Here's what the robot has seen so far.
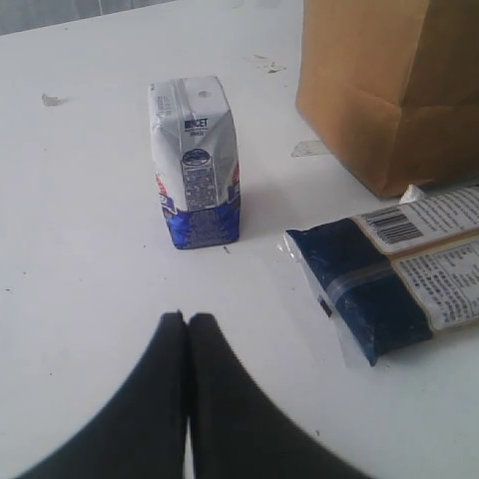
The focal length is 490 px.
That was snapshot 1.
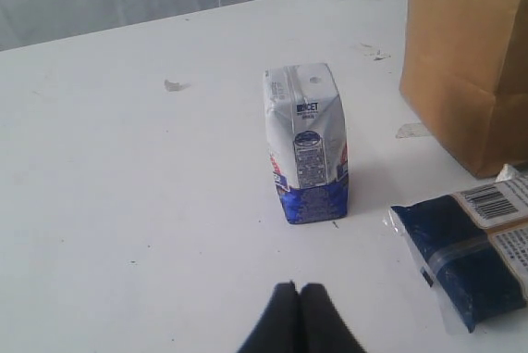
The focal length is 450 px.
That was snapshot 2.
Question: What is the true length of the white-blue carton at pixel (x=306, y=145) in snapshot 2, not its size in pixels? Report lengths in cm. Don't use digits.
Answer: Eleven centimetres.

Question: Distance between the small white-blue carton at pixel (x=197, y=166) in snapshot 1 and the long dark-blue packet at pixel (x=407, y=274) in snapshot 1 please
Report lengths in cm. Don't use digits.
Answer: Thirteen centimetres.

